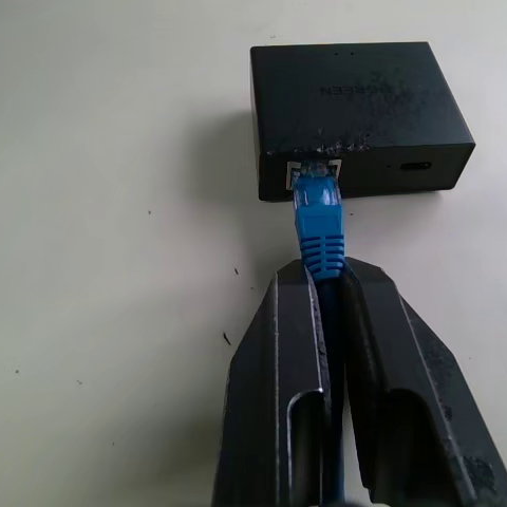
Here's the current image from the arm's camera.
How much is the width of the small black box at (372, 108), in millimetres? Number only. 55
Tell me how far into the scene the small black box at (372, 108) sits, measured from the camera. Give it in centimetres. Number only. 11.1
